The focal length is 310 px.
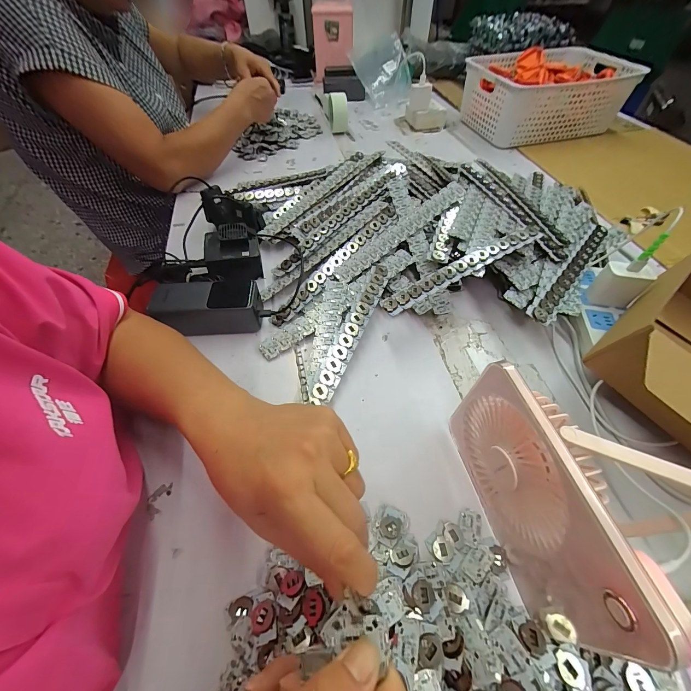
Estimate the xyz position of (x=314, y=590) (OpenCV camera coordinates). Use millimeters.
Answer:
(-24, 191, 240)

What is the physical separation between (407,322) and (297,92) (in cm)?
108.8

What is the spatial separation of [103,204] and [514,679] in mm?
967

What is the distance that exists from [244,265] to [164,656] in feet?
1.38

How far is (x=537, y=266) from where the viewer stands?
0.43 m

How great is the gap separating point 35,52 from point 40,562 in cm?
71.2

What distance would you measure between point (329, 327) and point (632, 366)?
1.084 ft

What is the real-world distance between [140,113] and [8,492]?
0.68 meters

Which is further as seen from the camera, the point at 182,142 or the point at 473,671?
the point at 182,142

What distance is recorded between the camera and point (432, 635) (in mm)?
222

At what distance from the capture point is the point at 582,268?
1.387 feet

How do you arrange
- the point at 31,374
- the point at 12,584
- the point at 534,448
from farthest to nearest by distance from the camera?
the point at 534,448 > the point at 31,374 > the point at 12,584

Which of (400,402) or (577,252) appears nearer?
(400,402)

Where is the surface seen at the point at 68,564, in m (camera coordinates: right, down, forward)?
(-0.150, 0.119, 0.166)

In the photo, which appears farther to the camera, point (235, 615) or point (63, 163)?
point (63, 163)

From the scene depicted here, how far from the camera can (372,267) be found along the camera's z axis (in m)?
0.45

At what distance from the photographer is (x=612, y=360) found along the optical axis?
0.33 metres

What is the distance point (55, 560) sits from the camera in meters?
0.16

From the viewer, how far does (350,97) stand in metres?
0.98

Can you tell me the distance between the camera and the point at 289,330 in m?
0.41

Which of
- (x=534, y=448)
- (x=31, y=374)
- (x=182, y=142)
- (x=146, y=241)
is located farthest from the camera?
(x=146, y=241)

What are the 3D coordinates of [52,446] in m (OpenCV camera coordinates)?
(-0.168, 0.058, 0.177)

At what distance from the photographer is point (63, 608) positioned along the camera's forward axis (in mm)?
163
